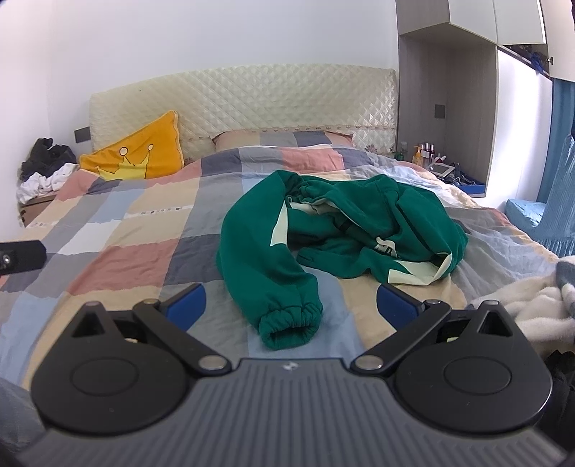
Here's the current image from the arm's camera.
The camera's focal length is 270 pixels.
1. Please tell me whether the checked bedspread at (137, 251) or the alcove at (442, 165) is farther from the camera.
the alcove
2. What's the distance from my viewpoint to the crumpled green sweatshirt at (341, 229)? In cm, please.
53 cm
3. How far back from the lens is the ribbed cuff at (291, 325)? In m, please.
0.32 m
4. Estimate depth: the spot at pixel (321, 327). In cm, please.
36 cm
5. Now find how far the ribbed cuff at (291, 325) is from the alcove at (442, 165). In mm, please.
1496 mm
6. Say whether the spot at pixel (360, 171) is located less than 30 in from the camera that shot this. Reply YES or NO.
NO
